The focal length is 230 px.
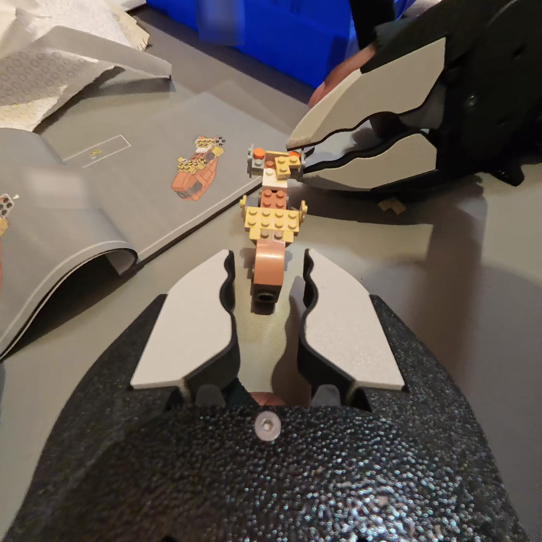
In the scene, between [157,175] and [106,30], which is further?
[106,30]

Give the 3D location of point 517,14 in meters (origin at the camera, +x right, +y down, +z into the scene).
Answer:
(0.114, -0.119, 0.105)

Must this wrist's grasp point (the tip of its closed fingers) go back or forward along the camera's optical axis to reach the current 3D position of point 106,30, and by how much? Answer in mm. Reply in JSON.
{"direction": "forward", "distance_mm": 93}

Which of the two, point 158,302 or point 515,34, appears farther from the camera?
point 515,34

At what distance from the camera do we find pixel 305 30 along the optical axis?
0.686 ft

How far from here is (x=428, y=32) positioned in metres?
0.11

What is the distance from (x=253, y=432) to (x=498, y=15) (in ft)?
0.65

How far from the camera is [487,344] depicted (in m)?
0.15

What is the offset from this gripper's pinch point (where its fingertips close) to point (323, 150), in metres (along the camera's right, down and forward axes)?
(0.051, -0.104, 0.073)

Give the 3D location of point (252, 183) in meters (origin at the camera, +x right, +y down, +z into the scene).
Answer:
(-0.015, -0.075, 0.193)

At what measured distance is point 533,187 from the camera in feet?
0.69

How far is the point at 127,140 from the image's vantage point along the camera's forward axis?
0.671ft

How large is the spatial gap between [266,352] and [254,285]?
0.05 metres

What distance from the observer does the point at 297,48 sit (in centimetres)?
22.7

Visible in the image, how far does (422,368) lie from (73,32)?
1.079ft

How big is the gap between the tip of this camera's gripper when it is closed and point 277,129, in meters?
0.15

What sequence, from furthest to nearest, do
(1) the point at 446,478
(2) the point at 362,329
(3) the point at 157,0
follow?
(3) the point at 157,0 > (2) the point at 362,329 > (1) the point at 446,478

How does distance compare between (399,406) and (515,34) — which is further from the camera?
(515,34)

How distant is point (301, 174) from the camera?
15.5cm

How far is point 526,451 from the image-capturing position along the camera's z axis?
0.13 m

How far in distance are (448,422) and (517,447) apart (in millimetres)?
148

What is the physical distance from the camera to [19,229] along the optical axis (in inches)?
5.18

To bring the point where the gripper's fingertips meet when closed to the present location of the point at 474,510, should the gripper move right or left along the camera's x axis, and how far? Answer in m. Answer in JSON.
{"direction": "right", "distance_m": 0.036}

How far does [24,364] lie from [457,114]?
0.30m

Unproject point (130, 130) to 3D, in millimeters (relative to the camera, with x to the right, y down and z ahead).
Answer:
(-130, -130, 210)

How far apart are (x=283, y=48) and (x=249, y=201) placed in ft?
0.59

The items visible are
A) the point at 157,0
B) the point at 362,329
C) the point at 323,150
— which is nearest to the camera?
the point at 362,329
